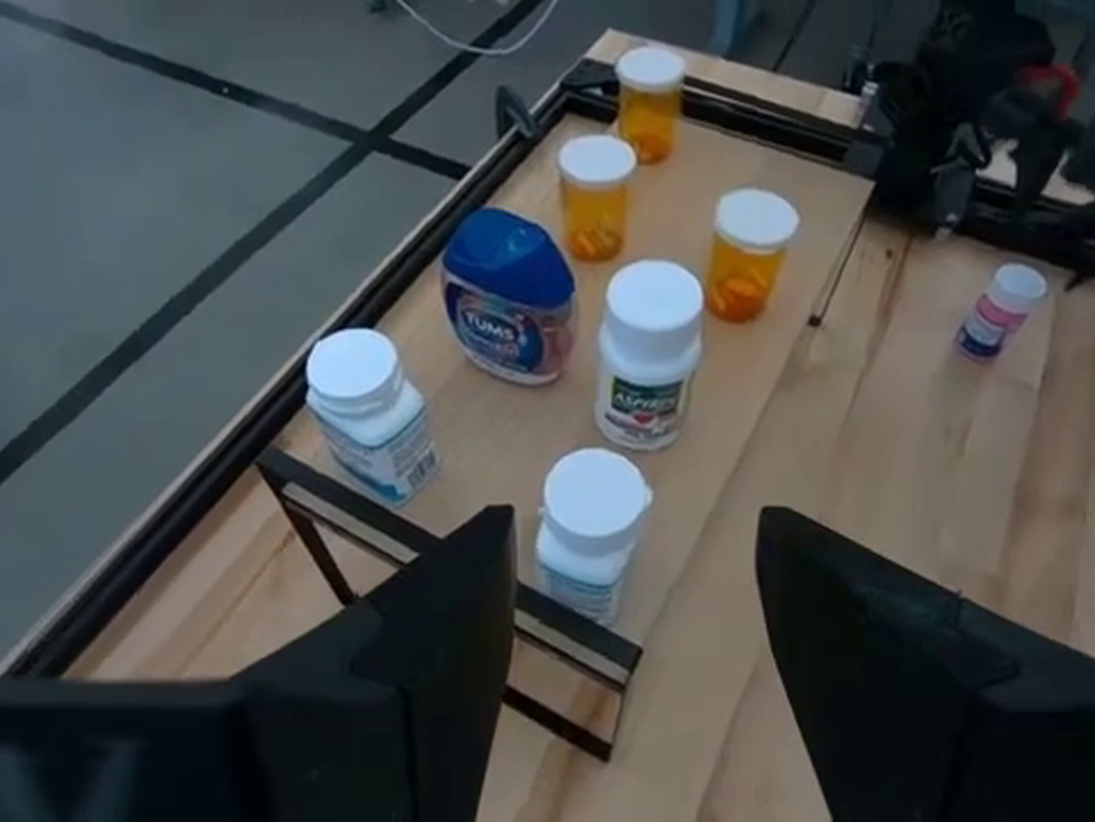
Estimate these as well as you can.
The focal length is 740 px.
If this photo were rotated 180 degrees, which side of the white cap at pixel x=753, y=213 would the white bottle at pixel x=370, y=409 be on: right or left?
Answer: Right
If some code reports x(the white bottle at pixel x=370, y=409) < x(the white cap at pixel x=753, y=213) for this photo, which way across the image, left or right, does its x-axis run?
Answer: Right
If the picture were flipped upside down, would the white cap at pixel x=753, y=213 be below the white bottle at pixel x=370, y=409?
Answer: Yes
